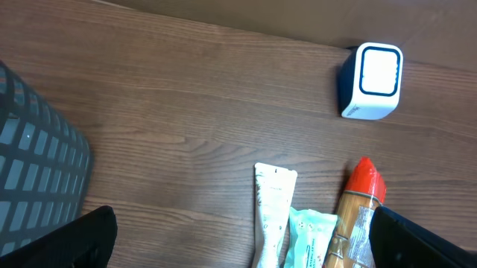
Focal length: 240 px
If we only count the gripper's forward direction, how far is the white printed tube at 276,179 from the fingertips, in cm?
approx. 27.2 cm
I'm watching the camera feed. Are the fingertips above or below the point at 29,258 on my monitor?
above
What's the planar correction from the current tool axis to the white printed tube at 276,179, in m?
right by 0.063 m / down by 0.181 m
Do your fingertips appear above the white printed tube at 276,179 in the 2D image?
no
